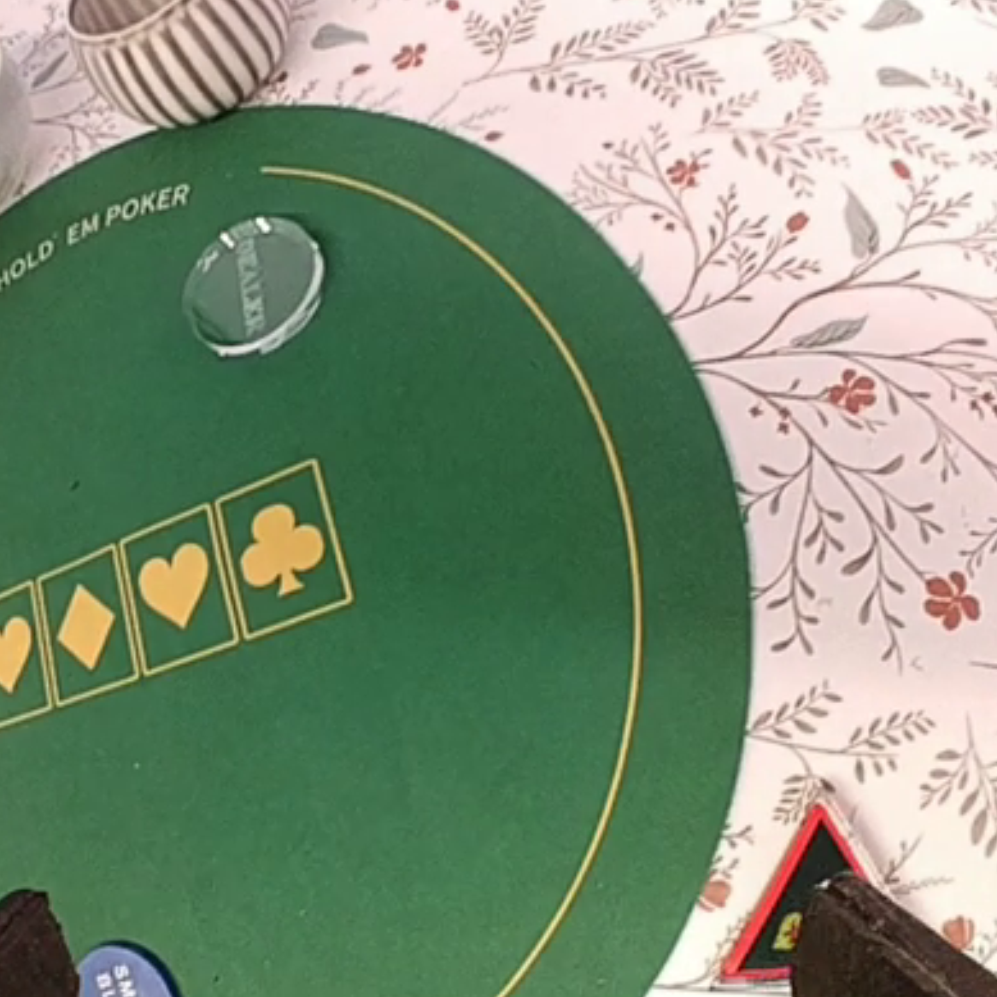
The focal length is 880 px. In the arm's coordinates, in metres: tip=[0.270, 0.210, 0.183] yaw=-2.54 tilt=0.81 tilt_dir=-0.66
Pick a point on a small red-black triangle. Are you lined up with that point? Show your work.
Small red-black triangle: pixel (818, 854)
Spot straight below the gripper: (601, 837)
Offset right in the picture ≈ 0.067 m
Offset up in the picture ≈ -0.011 m
Picture right, in the arm's axes = (cos(yaw), sin(yaw)) = (cos(-2.54), sin(-2.54)) = (-0.824, -0.566)
Picture up, in the arm's axes = (-sin(yaw), cos(yaw)) = (0.566, -0.824)
Move = offset right × picture right + offset up × picture up = 0.067 × (-0.824, -0.566) + (-0.011) × (0.566, -0.824) = (-0.061, -0.029) m
Goal = tip + move = (0.270, 0.210) + (-0.061, -0.029) = (0.209, 0.181) m
Distance to move = √((-0.061)² + (-0.029)²) = 0.068 m
Lined up (within 0.02 m)? 0.068 ≥ 0.02, so no
